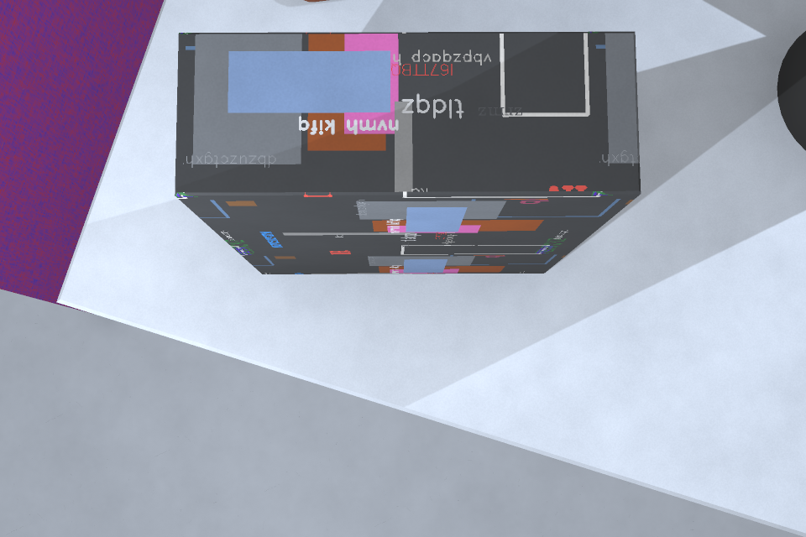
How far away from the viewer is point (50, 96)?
970 mm

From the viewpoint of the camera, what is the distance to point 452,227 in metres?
0.385

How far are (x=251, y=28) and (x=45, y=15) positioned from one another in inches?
17.41

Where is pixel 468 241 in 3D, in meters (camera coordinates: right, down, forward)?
(0.027, -0.011, 0.419)

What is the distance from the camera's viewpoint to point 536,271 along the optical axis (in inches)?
20.60

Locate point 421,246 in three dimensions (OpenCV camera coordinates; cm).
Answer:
(0.8, -1.0, 43.3)

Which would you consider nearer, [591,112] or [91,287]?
[591,112]

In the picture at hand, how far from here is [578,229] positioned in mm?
391

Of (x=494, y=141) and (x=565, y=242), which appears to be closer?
(x=494, y=141)

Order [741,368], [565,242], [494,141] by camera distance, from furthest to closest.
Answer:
1. [741,368]
2. [565,242]
3. [494,141]

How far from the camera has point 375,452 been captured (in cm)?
137.2

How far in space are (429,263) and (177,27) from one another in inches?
7.71

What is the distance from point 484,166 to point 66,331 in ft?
3.871

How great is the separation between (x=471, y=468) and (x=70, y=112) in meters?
0.698

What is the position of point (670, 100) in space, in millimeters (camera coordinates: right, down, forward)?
(144, -91, 545)

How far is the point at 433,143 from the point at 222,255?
0.777 ft

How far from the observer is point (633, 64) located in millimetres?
326

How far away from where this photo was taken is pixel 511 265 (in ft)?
1.637

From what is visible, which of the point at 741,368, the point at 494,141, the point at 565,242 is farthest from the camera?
the point at 741,368

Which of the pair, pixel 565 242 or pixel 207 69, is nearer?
pixel 207 69

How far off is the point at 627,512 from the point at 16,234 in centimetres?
85.9

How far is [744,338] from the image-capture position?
0.529m

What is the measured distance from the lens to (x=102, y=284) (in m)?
0.530
